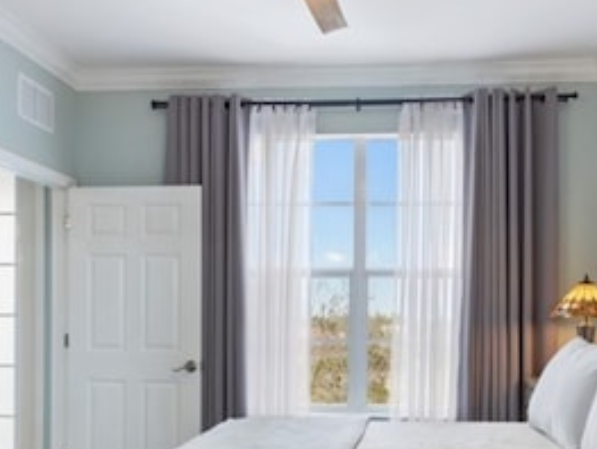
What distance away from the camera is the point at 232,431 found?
265 cm

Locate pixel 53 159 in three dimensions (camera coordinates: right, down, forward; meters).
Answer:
(-1.46, -0.35, 4.39)

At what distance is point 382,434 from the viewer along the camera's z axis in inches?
107

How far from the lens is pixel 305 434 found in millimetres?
2598

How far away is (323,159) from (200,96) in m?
0.85

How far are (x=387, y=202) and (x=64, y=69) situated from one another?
2127mm

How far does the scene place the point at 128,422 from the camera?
4.21 metres

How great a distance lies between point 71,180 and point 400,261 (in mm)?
2142

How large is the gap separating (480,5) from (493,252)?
136 centimetres

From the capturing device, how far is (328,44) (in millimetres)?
4058

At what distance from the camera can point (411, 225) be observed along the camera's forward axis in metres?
4.24

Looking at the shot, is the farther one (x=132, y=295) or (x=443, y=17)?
(x=132, y=295)

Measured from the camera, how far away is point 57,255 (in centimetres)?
449

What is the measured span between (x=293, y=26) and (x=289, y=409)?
2.17 m

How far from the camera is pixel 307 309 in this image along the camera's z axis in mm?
4248

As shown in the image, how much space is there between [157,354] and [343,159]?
1695 mm

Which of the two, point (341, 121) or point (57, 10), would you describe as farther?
point (341, 121)

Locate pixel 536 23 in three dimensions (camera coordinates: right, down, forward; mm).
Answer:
(1250, -1014, 3715)

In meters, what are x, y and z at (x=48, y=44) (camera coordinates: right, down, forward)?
(-1.40, -0.98, 4.25)

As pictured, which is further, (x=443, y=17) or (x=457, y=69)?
(x=457, y=69)

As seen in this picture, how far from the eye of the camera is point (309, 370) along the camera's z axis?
4.22 m
